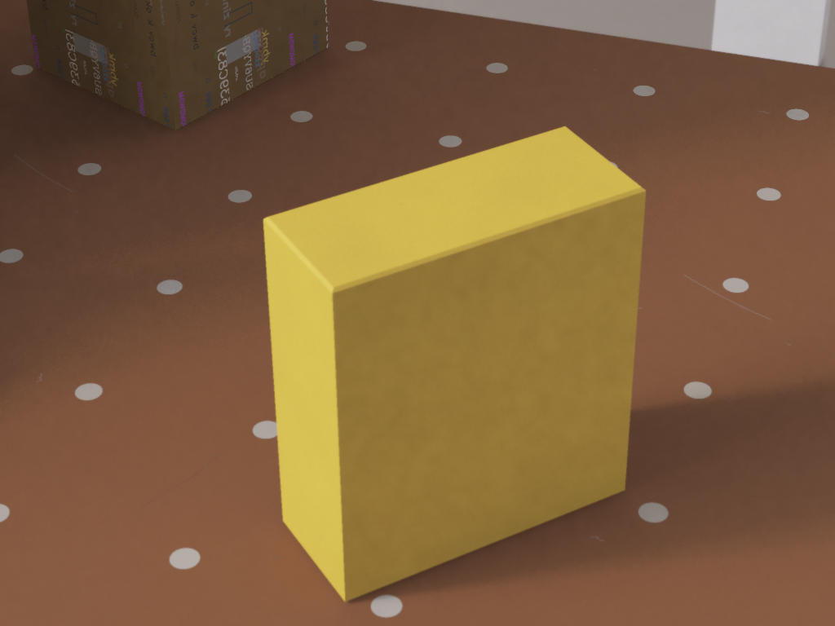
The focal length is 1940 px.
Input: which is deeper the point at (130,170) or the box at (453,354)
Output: point at (130,170)
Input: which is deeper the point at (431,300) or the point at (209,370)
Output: point at (209,370)
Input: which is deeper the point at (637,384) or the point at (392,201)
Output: point at (637,384)
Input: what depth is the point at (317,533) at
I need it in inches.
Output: 18.6
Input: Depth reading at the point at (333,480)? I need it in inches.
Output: 17.7
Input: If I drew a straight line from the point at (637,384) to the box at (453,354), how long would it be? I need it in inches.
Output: 4.3
